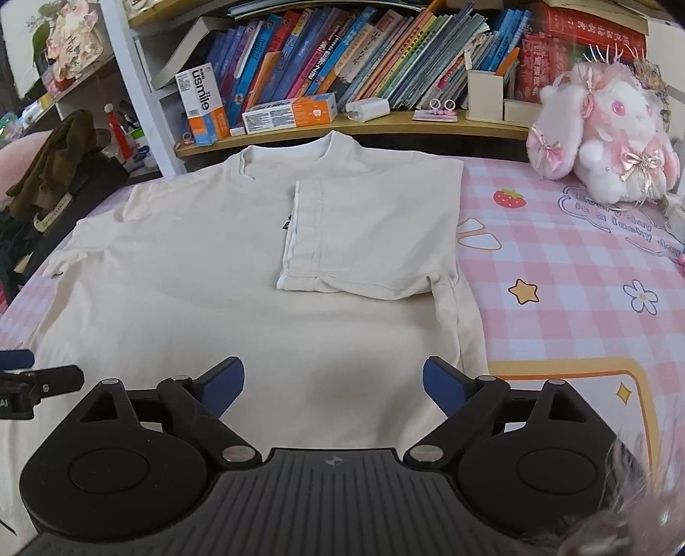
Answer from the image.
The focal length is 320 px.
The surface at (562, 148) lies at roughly 27.1 centimetres from the camera.
